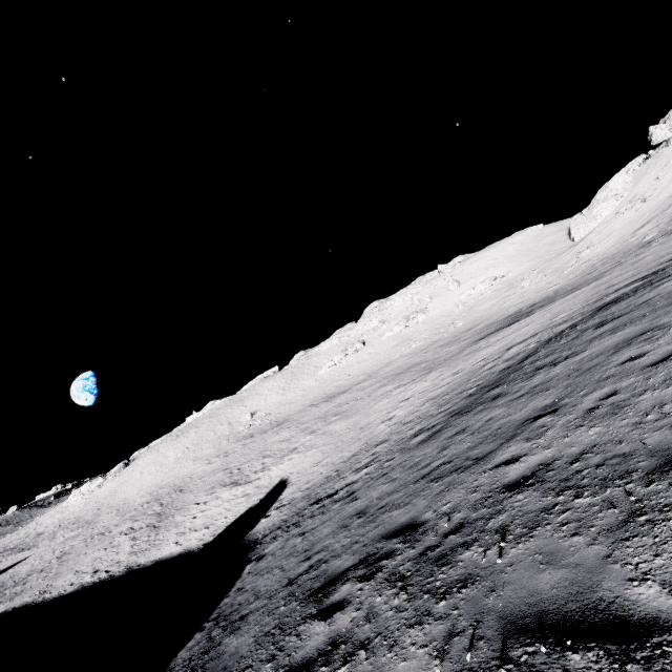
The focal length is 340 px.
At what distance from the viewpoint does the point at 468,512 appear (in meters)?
5.59

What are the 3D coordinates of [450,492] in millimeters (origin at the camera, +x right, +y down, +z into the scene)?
(2307, 3150, 6742)

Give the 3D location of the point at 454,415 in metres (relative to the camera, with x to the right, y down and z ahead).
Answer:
(5.11, 3.43, 14.55)

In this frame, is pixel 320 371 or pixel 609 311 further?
pixel 320 371

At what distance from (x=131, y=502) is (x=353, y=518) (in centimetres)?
5861

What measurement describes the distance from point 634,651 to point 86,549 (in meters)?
51.8

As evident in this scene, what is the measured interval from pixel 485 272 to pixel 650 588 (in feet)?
249

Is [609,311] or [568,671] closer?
[568,671]

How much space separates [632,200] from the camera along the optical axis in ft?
163

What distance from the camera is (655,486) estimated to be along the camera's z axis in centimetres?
359

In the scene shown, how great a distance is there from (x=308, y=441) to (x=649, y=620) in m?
37.4

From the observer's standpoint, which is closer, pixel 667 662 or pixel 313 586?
pixel 667 662

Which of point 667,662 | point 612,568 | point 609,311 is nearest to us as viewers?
point 667,662

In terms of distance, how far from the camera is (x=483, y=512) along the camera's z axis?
5.29 meters

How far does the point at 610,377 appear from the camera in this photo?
7414 mm

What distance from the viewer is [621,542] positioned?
3.16m

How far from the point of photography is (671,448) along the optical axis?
13.3 feet

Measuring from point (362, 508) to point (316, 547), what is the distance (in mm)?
1767

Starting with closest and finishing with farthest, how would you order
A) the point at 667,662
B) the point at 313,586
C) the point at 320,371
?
the point at 667,662 < the point at 313,586 < the point at 320,371

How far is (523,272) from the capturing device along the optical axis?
199ft

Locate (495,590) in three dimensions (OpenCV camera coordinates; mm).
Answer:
(1672, 2676, 3531)

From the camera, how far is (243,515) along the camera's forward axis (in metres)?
27.9

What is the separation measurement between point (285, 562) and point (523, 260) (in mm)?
69552
